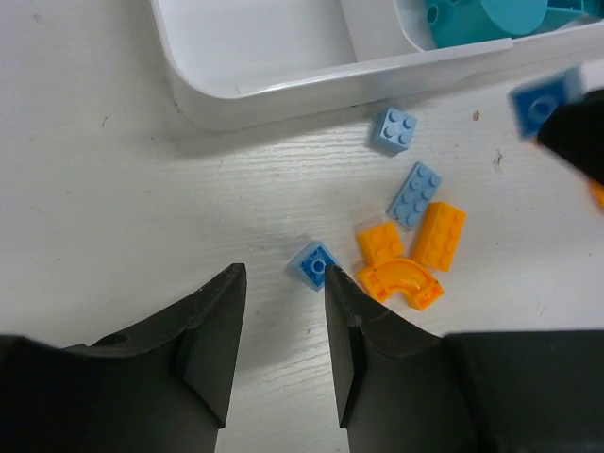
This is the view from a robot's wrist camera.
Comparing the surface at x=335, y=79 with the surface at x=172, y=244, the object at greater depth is the surface at x=172, y=244.
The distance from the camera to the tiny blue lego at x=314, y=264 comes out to 16 cm.
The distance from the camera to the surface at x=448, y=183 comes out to 19 cm.
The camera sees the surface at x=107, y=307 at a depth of 15 cm.
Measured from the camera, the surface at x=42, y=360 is 4 cm away.
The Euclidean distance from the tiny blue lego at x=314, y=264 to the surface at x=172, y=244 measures 6 cm.
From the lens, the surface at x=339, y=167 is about 17 cm away.
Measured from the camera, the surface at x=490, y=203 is 20 cm away.
